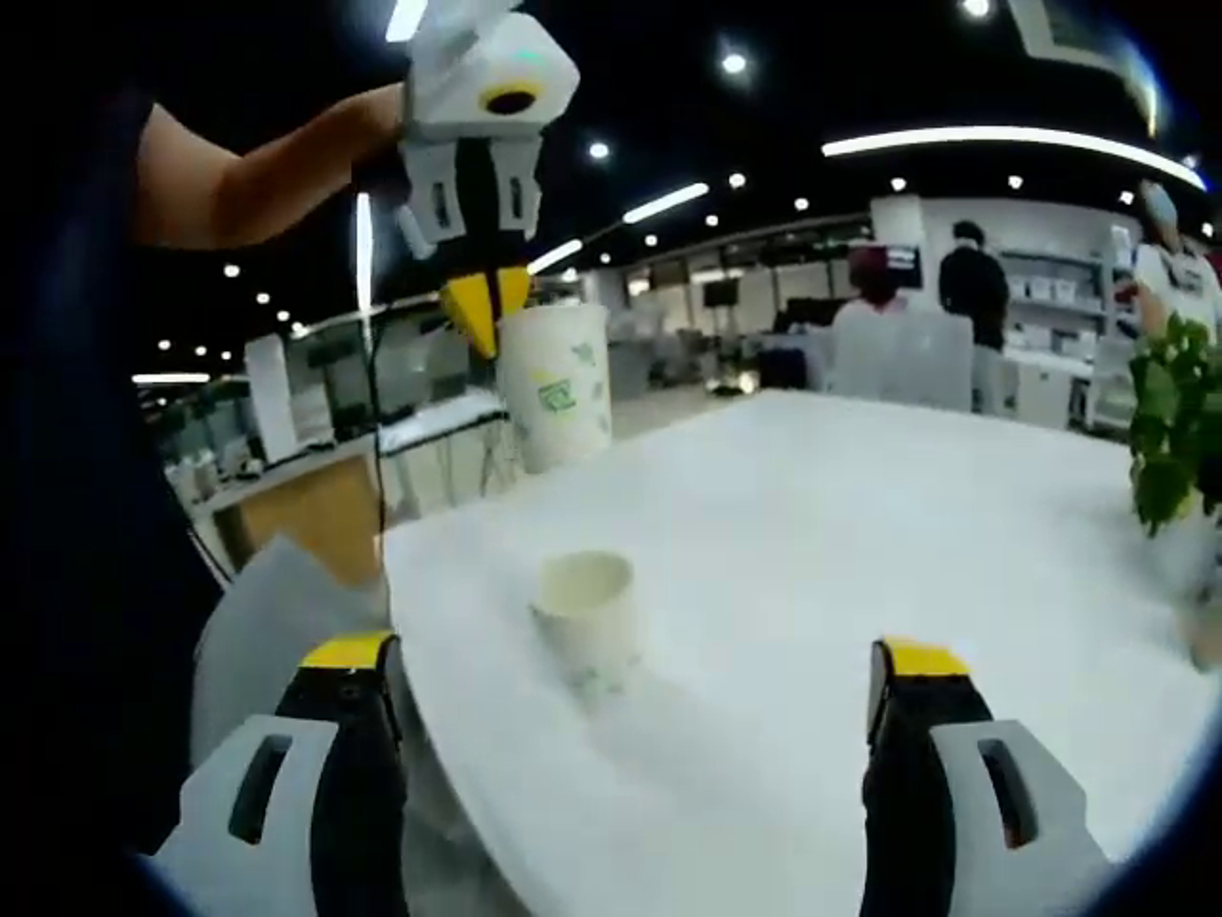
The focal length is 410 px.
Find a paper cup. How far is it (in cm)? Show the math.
Pixel: (554, 381)
Endpoints: (550, 305), (558, 466)
Size in pixels = √((558 − 550)² + (466 − 305)²) = 161 px
Real size ≈ 8.5 cm
Depth = focal length × real size ÷ size in pixels = 410 × 8.5 ÷ 161 = 21.6 cm
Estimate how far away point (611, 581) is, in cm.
27.8
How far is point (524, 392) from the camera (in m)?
0.205
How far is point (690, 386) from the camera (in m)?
5.640
